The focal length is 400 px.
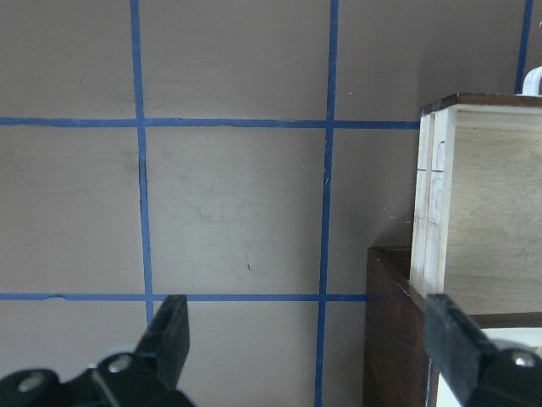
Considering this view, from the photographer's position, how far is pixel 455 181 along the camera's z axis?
397 mm

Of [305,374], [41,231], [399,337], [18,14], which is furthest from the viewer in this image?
[305,374]

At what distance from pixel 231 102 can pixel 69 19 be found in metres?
0.213

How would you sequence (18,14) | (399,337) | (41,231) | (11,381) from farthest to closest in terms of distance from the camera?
(41,231) → (18,14) → (399,337) → (11,381)

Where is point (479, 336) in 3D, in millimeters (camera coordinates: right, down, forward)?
(56, 37, 110)

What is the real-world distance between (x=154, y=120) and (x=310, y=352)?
37.6 centimetres

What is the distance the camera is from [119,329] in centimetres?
54.3

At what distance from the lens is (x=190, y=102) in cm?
49.0

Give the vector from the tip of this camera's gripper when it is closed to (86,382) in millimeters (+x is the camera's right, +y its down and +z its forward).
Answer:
(-58, 5, -64)

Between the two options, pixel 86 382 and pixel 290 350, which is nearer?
pixel 86 382

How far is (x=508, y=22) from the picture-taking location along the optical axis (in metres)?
0.484

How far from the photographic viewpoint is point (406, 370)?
38.6cm

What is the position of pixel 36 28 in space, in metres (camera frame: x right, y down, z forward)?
(-0.287, -0.207, 0.468)

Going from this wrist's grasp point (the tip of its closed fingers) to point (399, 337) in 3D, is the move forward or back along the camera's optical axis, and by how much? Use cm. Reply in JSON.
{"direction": "forward", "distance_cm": 24.9}

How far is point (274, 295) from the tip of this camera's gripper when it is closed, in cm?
39.2

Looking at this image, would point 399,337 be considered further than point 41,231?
No

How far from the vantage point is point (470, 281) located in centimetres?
41.1

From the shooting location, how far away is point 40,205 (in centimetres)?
50.8

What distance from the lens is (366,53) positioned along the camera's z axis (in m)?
0.485

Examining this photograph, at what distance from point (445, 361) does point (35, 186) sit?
1.738 ft

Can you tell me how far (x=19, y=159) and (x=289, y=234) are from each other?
0.355m

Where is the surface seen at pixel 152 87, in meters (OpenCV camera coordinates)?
(-0.153, -0.140, 0.485)

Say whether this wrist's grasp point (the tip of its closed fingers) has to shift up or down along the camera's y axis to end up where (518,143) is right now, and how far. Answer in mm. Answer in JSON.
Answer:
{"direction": "up", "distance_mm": 97}

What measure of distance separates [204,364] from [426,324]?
0.481m

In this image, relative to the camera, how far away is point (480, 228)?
40.4 cm

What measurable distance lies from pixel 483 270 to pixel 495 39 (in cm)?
28.8

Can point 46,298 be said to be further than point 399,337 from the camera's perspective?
Yes
